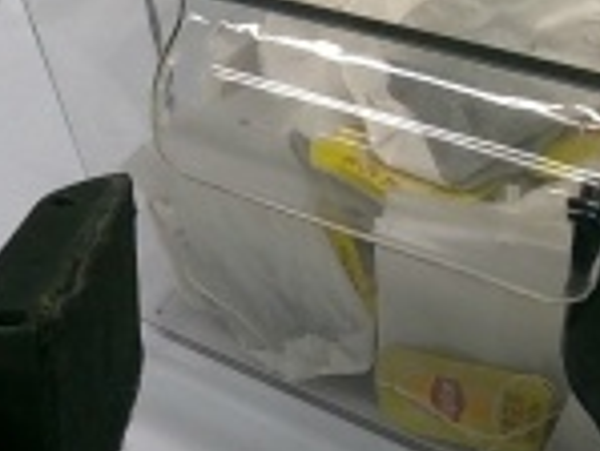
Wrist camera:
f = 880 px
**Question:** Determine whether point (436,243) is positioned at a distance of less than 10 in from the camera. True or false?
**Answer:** true

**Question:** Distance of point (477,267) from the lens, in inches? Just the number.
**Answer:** 4.8

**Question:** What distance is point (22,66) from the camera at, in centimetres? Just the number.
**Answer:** 29.7

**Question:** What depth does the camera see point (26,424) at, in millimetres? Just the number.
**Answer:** 70

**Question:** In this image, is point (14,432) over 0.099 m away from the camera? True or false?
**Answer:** false

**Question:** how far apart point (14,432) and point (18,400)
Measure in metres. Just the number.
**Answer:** 0.003

